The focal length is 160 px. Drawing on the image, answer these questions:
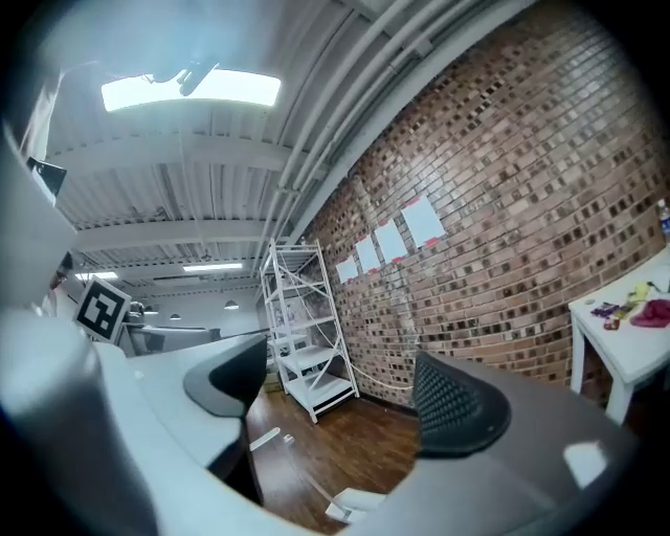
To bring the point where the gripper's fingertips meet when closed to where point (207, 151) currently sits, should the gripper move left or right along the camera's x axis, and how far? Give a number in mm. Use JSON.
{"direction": "left", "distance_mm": 1222}

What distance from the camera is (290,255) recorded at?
6.390 feet

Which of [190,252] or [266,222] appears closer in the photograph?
[266,222]

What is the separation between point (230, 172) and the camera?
166.4cm

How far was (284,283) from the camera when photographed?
2.003 metres

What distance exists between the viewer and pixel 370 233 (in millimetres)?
1346

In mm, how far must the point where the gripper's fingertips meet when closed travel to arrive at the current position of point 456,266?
994

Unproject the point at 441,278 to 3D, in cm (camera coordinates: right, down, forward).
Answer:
(65.8, 10.3, 87.6)

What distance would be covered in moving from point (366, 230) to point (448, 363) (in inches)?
53.77

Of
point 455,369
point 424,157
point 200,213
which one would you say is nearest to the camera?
point 455,369

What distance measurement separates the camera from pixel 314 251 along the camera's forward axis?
201.8 cm

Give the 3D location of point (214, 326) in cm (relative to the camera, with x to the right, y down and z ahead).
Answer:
(-400.4, 210.9, 428.6)

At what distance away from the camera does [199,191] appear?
1.718 m

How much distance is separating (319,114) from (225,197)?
1838 millimetres

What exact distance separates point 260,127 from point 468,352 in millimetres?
2595

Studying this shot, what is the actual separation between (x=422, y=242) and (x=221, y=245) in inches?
150.95

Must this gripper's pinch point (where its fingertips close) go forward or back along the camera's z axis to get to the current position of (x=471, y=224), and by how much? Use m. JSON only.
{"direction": "forward", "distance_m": 0.602}

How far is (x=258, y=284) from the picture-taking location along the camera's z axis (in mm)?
5265

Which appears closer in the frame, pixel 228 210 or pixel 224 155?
pixel 224 155

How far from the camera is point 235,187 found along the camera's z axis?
1.942 m

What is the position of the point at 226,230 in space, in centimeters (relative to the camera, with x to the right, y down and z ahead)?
(-188.2, -54.7, 241.1)

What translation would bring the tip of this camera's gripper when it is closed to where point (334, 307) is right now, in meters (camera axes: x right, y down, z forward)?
(-0.003, 0.467, 1.685)

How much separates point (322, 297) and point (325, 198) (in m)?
1.284

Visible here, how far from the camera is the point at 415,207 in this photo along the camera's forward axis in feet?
3.244

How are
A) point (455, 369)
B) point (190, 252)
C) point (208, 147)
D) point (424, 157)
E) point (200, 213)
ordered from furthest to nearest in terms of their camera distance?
point (190, 252) > point (200, 213) > point (208, 147) > point (424, 157) > point (455, 369)

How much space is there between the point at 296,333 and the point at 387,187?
2798mm

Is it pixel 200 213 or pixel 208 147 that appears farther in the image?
pixel 200 213
